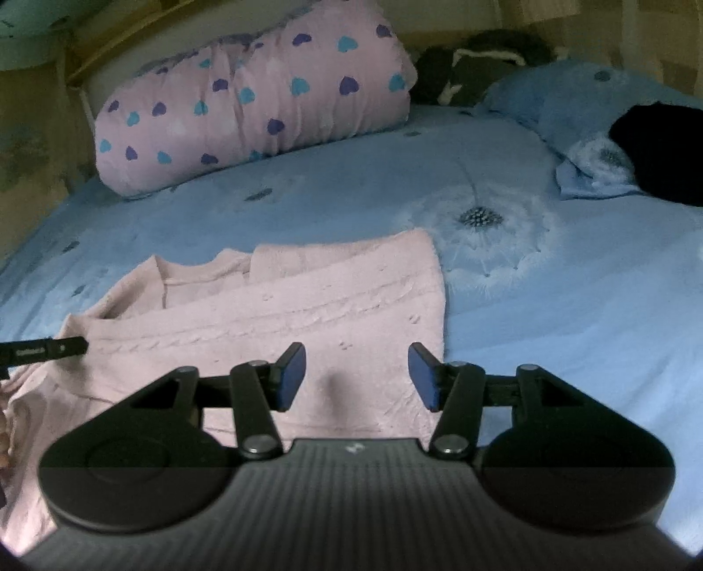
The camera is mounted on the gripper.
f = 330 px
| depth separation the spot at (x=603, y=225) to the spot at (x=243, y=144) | 16.8 inches |
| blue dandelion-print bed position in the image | (x=548, y=307) |
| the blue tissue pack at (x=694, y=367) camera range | no blue tissue pack in view |
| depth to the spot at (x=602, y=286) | 8.0 inches |
